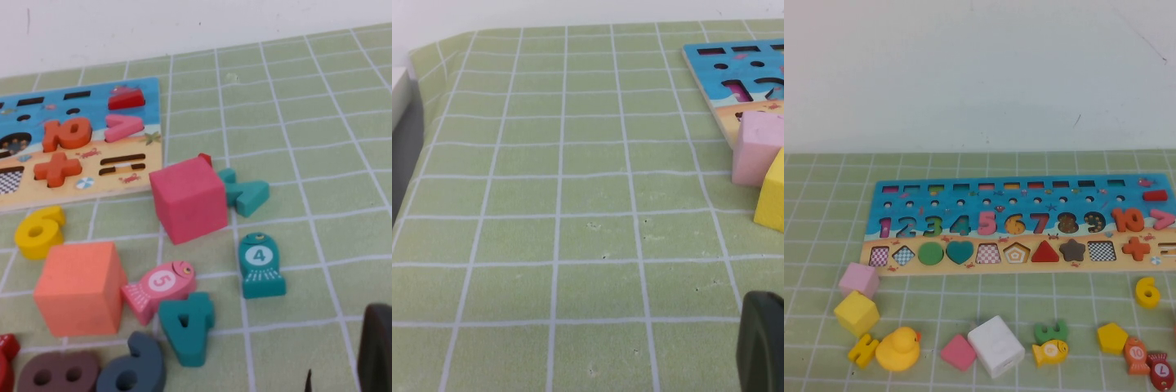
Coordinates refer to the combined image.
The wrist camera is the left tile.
(1) How far away does point <232, 100> sit from the point where this was shot?
a: 44.3 centimeters
b: 13.0 centimeters
c: 7.1 centimeters
d: 24.0 centimeters
Solution: a
(2) How far away does the magenta cube at <189, 199> sit from the point where this was shot?
a: 53.8 centimeters
b: 29.4 centimeters
Solution: b
(3) How far away does the orange cube at <80, 288> sit from the point where this was shot?
a: 72.5 centimeters
b: 42.6 centimeters
c: 25.0 centimeters
d: 14.7 centimeters
Solution: c
(4) How far away does point <377, 200> sit from the point where this was shot?
a: 32.3 centimeters
b: 54.0 centimeters
Solution: a
(5) How far away does point <50, 364> sit from the point where this was shot?
a: 51.9 centimeters
b: 24.6 centimeters
Solution: b
(6) How far away does point <355, 30> sit from the point where this was shot?
a: 86.4 centimeters
b: 52.8 centimeters
Solution: b
